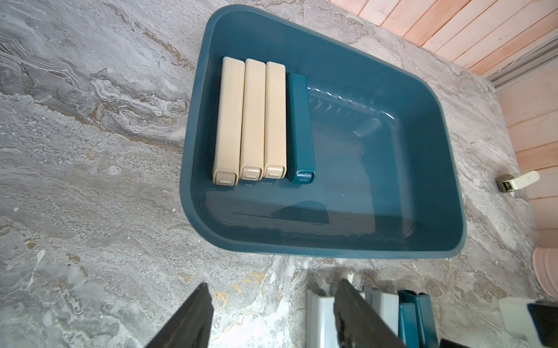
Which is closer to the camera if you compare the storage box at 362,238 and the spot at 269,320?
=> the spot at 269,320
closer one? the spot at 386,192 / the spot at 456,140
=> the spot at 386,192
Please determine whether the spot at 484,47 is closer to the camera than the spot at 211,181. (yes/no)
=> no
